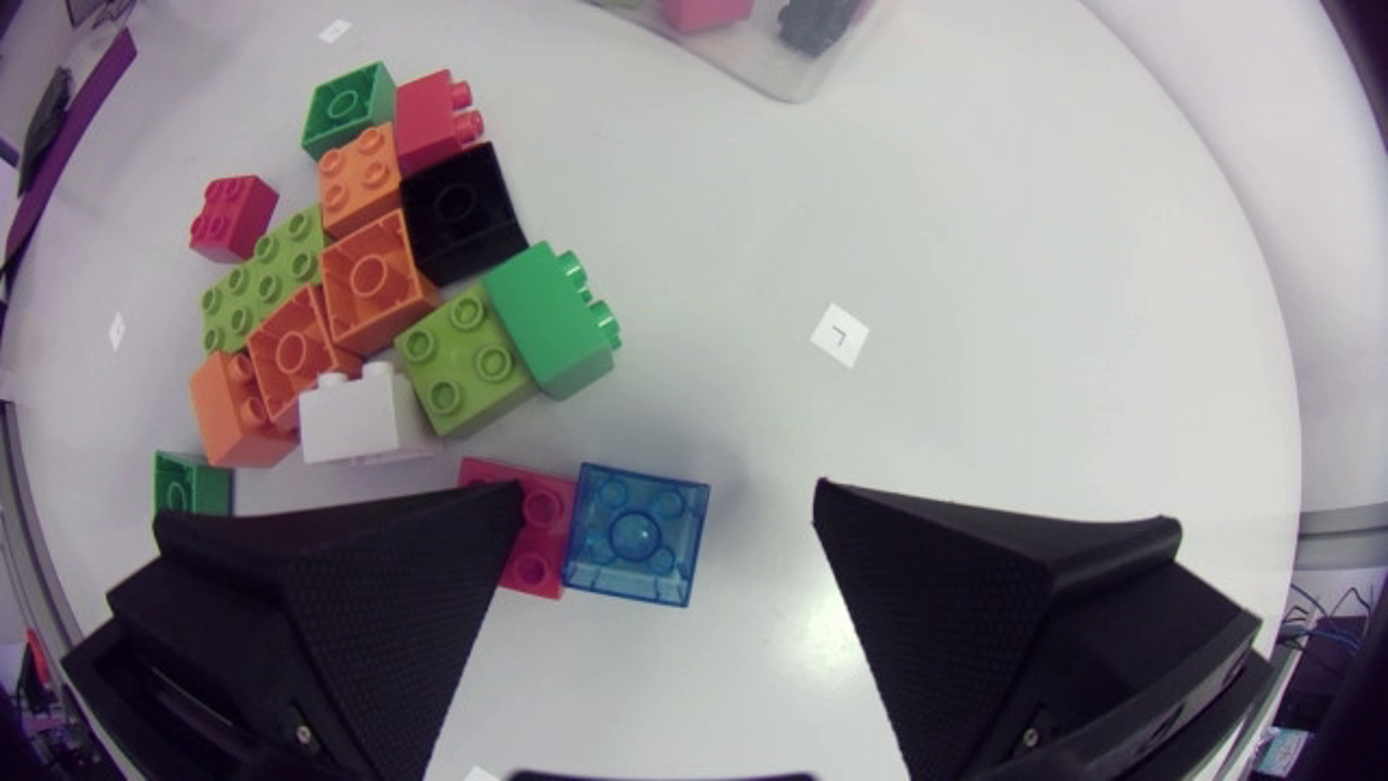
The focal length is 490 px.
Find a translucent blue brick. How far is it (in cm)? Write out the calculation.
Position in the image: (638, 510)
Edge pixels: (573, 524), (696, 546)
Apparent size = sqrt((696 - 573)^2 + (546 - 524)^2) = 125 px
Real size ≈ 2.8 cm
Depth = focal length * real size / apparent size = 490 * 2.8 / 125 = 11.0 cm
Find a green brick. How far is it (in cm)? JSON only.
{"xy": [465, 369], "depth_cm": 12.0}
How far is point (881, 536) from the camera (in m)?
0.07
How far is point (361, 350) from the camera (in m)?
0.13
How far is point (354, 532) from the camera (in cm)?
4.8
